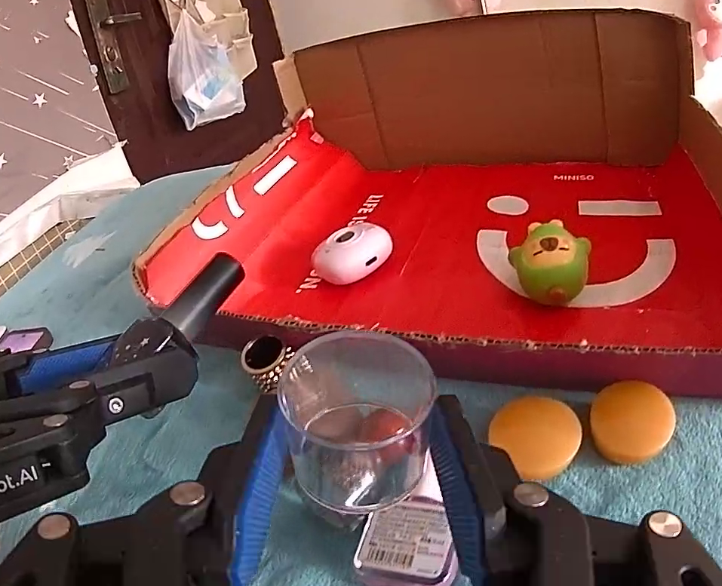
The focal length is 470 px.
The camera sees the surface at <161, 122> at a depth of 101 centimetres.
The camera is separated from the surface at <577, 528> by 6 centimetres.
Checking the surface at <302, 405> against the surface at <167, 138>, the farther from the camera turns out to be the surface at <167, 138>.
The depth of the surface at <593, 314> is 23 centimetres.
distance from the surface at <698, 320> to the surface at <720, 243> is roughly 6 centimetres
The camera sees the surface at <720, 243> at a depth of 21 centimetres.
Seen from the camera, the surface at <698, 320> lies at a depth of 20 centimetres.
